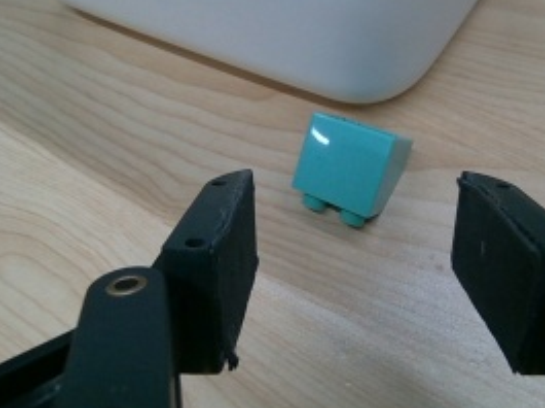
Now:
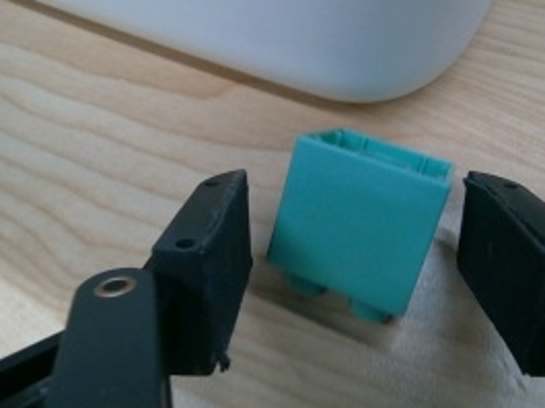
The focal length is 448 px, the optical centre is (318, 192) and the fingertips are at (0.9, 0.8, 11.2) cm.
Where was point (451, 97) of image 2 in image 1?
[420, 103]
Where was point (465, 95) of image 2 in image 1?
[430, 102]
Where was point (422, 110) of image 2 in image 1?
[400, 111]
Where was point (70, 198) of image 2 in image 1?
[171, 157]
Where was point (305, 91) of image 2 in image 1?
[322, 96]
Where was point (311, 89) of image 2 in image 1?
[325, 93]
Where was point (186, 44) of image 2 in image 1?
[244, 62]
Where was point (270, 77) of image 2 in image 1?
[299, 85]
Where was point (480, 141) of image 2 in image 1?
[435, 130]
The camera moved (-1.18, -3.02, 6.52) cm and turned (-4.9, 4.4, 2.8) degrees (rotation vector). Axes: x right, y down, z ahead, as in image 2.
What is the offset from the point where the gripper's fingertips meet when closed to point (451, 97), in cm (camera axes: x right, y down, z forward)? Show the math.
Same point in image 1: (420, 103)
Lens distortion: small
Without the rotation = (420, 103) rotated by (4.9, -4.4, -2.8) degrees = (381, 60)
Parallax in x = 381 - 451 = -70 px
Pixels from centre = 381 - 318 = 63 px
Depth = (focal length · move right - pixels from centre · move ahead) / parallax = (448 · (-1.18) - 63 · 6.52) / (-70) = (-528.64 - 410.76) / (-70) = -939.4 / (-70) = 13.4 cm
Right of the camera = (x - centre x) · depth / focal length = (451 - 318) · 13.4 / 448 = 4.0 cm
Down from the camera = (y - centre y) · depth / focal length = (97 - 192) · 13.4 / 448 = -2.8 cm
From the fingertips = (right, down, depth) - fingertips = (4.0, -2.8, 13.4) - (0.9, 0.8, 11.2) = (3.1, -3.6, 2.2) cm
Between the fingers? no
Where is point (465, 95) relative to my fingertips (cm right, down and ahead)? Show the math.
Same point in image 1: (430, 102)
Lens distortion: small
Without the rotation = (430, 102) rotated by (4.9, -4.4, -2.8) degrees = (391, 59)
Parallax in x = 391 - 465 = -74 px
Pixels from centre = 391 - 318 = 73 px
Depth = (focal length · move right - pixels from centre · move ahead) / parallax = (448 · (-1.18) - 73 · 6.52) / (-74) = (-528.64 - 475.96) / (-74) = -1004.6 / (-74) = 13.6 cm
Right of the camera = (x - centre x) · depth / focal length = (465 - 318) · 13.6 / 448 = 4.5 cm
Down from the camera = (y - centre y) · depth / focal length = (95 - 192) · 13.6 / 448 = -2.9 cm
From the fingertips = (right, down, depth) - fingertips = (4.5, -2.9, 13.6) - (0.9, 0.8, 11.2) = (3.6, -3.7, 2.4) cm
Between the fingers? no
